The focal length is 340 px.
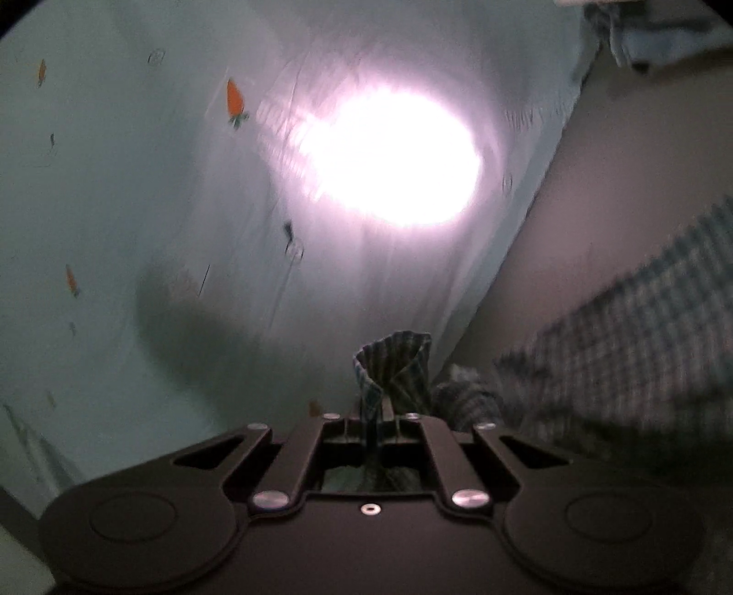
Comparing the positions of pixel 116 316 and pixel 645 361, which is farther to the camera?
pixel 116 316

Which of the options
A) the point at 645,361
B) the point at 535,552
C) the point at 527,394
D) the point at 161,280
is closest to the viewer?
the point at 535,552

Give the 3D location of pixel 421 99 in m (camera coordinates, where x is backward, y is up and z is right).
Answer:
(-0.339, 0.259, 0.056)

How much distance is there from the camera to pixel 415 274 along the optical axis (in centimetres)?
43.9

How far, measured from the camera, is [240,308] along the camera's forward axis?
44.8cm

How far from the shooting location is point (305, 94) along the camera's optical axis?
327mm

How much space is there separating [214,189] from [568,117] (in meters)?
0.470

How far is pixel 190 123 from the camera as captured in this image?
1.058 ft

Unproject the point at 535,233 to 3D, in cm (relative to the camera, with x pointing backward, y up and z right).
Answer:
(-37.5, 10.4, 19.9)

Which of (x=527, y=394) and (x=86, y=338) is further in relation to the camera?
(x=86, y=338)

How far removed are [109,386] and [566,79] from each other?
0.918 meters

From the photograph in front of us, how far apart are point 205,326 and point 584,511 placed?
1.644ft

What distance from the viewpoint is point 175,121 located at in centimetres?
31.8

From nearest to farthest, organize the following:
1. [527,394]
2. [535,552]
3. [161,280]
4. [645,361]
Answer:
[535,552], [645,361], [527,394], [161,280]

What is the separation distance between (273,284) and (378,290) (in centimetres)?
13.9

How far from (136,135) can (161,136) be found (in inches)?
1.67

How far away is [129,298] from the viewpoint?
0.421 meters

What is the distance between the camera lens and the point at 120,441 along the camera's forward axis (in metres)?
0.581

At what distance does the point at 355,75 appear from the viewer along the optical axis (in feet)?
1.053

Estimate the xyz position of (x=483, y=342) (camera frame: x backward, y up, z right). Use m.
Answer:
(-0.418, -0.031, 0.140)

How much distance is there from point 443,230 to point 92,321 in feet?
1.910

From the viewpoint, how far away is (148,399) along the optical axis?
522mm

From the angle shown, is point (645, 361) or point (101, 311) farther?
point (101, 311)
